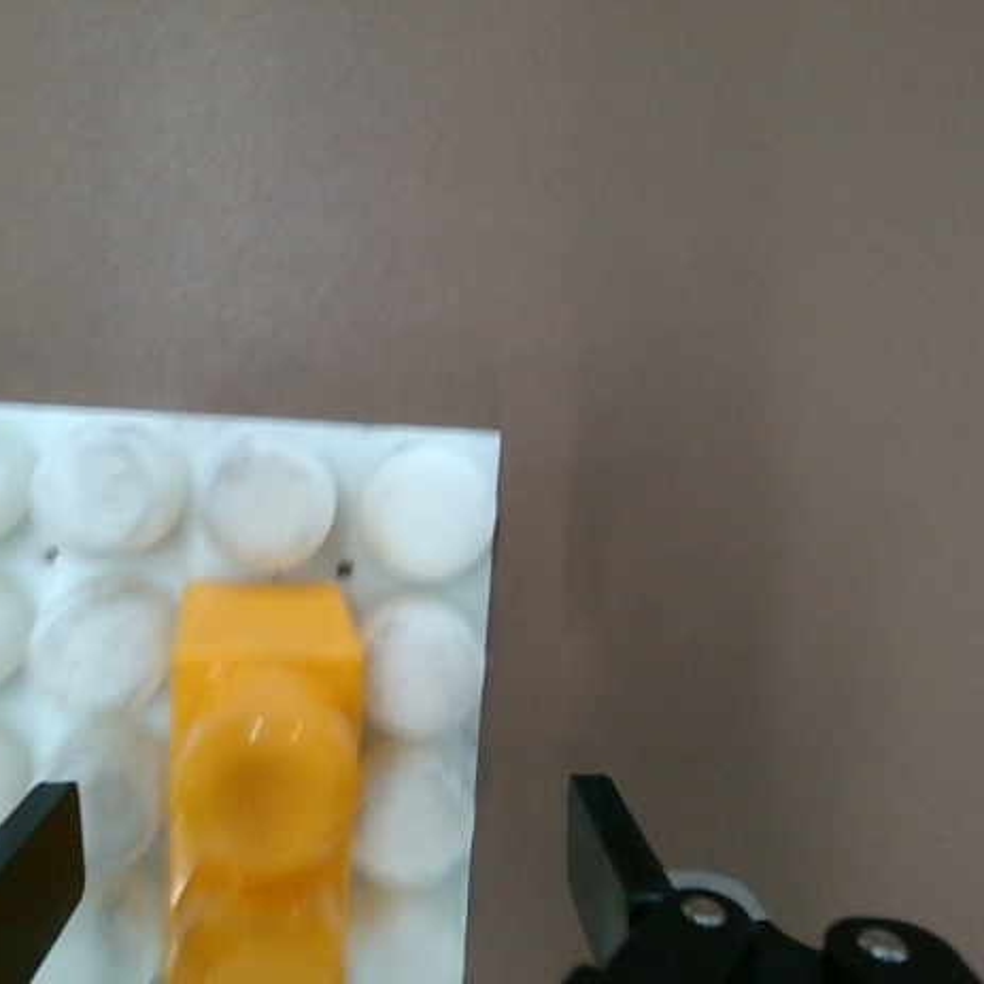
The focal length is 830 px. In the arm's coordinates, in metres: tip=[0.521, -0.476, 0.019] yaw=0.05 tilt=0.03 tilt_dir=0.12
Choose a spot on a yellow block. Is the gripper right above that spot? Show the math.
Yellow block: at (258, 772)
Where the gripper would land: (328, 794)
Error right in the picture ≈ -0.008 m
Error up in the picture ≈ 0.025 m
Picture right, in the arm's axes = (cos(yaw), sin(yaw)) = (cos(0.05), sin(0.05)) = (0.999, 0.050)
Picture up, in the arm's axes = (-sin(yaw), cos(yaw)) = (-0.050, 0.999)
Move = error right × picture right + error up × picture up = -0.008 × (0.999, 0.050) + 0.025 × (-0.050, 0.999) = (-0.009, 0.025) m
Goal = tip + move = (0.521, -0.476) + (-0.009, 0.025) = (0.512, -0.451) m
Distance to move = √((-0.009)² + 0.025²) = 0.027 m
Lined up (within 0.02 m)? 0.027 ≥ 0.02, so no
